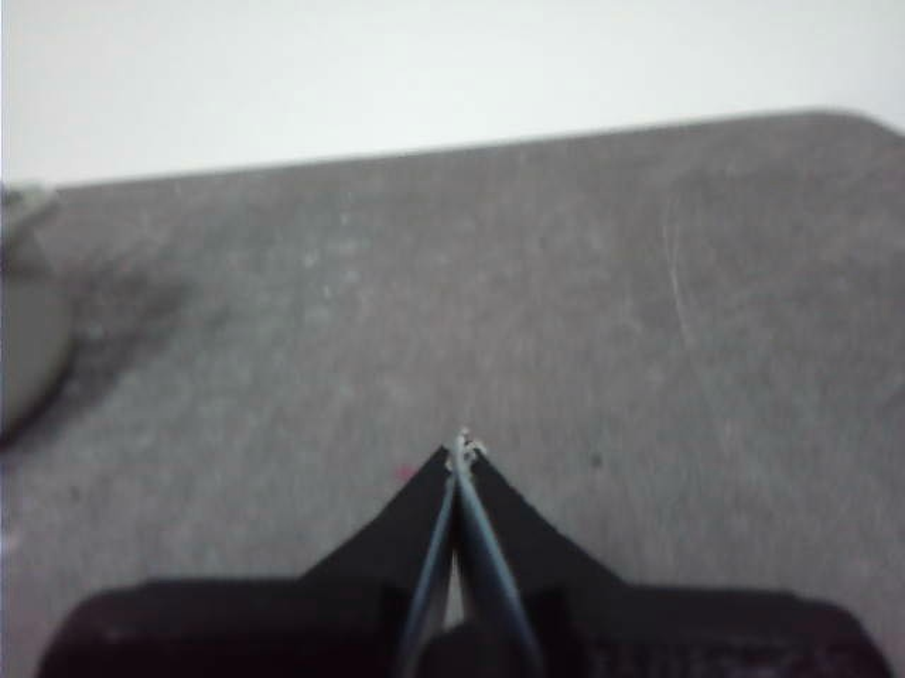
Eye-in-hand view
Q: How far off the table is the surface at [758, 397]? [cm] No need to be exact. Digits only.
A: 0
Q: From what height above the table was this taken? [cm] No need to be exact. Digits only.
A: 21
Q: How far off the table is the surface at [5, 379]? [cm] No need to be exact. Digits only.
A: 4
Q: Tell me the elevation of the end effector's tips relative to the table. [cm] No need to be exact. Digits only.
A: 12
